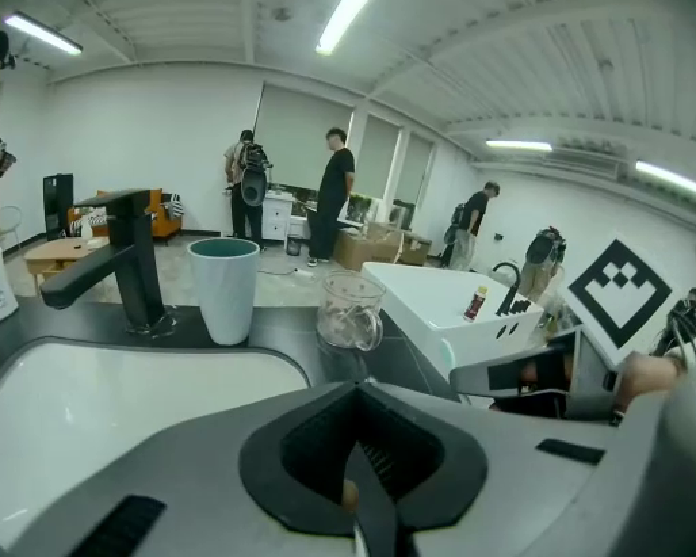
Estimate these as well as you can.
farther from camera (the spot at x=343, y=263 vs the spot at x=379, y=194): The spot at x=379, y=194.
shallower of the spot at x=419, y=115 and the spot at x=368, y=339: The spot at x=368, y=339.
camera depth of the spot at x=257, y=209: 241cm.
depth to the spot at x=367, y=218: 407cm.
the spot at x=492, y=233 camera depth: 400cm.
